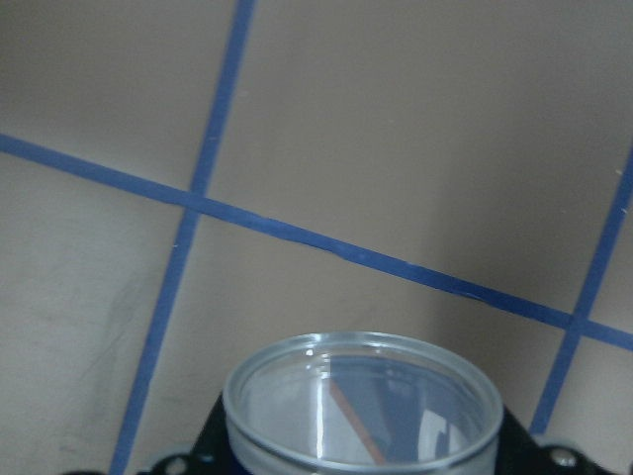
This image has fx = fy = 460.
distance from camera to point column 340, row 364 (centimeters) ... 18.5
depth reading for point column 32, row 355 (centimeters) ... 26.9
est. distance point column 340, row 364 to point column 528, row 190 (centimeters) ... 15.7
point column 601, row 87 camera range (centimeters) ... 25.7
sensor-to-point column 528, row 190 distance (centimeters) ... 26.3
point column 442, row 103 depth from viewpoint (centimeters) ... 25.7
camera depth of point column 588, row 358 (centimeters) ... 27.4
